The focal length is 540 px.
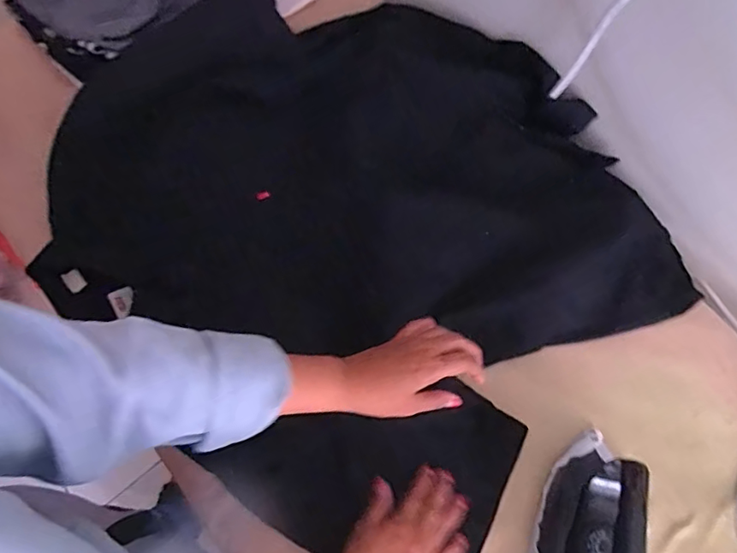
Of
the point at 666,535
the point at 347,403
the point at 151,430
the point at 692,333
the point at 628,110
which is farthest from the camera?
the point at 628,110

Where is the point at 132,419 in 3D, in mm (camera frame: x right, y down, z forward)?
(-166, 102, 370)

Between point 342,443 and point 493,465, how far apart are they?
16.3 centimetres

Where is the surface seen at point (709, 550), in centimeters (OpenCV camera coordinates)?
(35.6, 28.8, 53.4)

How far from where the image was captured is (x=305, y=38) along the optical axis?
0.785 meters

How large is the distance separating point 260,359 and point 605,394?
1.269 ft

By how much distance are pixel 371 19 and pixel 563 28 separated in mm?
278

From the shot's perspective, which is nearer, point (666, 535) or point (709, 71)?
point (666, 535)

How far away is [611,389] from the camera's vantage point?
23.16 inches

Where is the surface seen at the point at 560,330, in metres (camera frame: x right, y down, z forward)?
(0.214, 0.062, 0.595)

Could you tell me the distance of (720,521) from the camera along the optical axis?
0.546m

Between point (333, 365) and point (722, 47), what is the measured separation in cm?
55.5

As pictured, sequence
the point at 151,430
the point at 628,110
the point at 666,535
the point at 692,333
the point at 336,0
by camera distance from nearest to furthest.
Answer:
the point at 151,430 → the point at 666,535 → the point at 692,333 → the point at 628,110 → the point at 336,0

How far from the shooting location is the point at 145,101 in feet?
2.105

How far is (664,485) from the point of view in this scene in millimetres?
552

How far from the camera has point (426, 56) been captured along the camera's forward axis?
2.497ft

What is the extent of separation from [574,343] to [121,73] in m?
0.620

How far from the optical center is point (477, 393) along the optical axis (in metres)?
0.582

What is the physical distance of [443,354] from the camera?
493 millimetres

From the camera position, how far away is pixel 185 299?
0.640m

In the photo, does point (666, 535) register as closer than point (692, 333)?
Yes

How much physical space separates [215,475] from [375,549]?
19.1 cm

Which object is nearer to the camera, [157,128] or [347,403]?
[347,403]
